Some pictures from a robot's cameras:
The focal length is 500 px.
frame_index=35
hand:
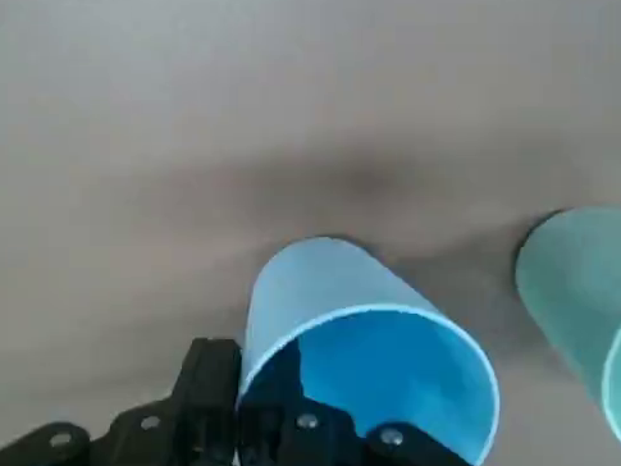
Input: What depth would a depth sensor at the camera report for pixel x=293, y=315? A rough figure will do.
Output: 138 mm.
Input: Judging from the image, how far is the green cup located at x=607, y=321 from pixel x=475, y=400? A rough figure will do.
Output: 47 mm.
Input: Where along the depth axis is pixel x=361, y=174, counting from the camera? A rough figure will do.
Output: 212 mm.
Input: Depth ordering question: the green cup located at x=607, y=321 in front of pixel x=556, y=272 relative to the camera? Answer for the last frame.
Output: Yep.
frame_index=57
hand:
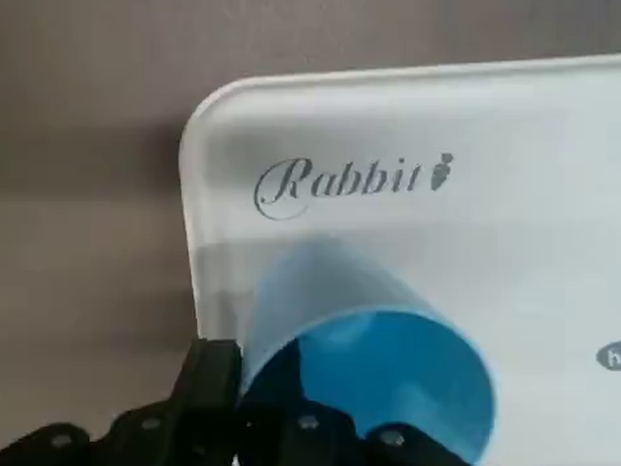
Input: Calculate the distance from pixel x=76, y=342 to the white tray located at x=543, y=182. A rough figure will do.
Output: 229 mm.
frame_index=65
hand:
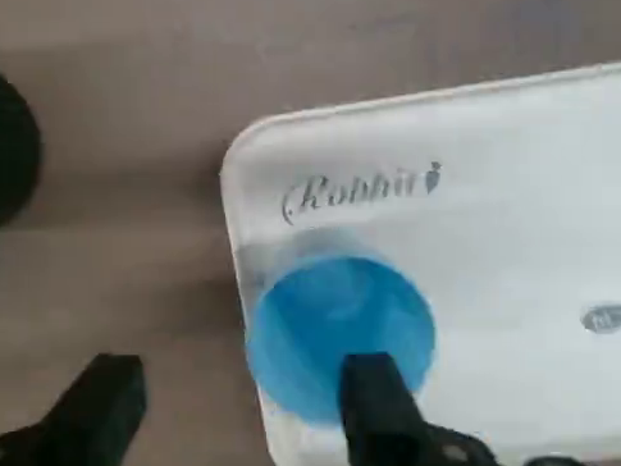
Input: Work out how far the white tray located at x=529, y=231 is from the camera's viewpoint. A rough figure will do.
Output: 277 mm.
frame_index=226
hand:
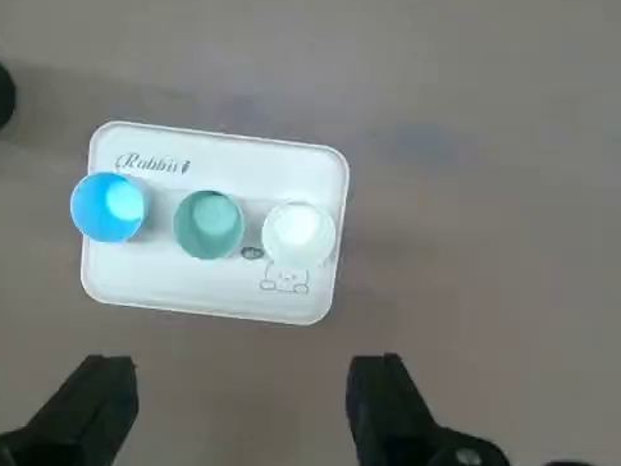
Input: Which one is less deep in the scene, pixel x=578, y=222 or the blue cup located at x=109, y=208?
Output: The blue cup located at x=109, y=208.
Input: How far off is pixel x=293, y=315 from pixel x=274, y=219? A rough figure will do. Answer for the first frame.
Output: 83 mm.
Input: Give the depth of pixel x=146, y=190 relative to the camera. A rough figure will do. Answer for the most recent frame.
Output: 576 mm.
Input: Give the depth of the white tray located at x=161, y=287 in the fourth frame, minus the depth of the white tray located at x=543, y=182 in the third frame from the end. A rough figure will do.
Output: 381 mm.
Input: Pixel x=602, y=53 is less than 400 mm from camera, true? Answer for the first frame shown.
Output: Yep.
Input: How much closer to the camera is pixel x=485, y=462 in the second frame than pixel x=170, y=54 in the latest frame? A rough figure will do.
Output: 295 mm.
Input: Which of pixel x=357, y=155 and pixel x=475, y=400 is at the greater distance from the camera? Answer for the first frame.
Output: Pixel x=357, y=155.
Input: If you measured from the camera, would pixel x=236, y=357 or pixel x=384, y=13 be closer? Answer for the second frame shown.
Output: Pixel x=236, y=357.
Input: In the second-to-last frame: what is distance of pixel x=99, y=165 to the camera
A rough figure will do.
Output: 259 mm.
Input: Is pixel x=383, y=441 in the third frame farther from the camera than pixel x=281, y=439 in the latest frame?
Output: Nope.
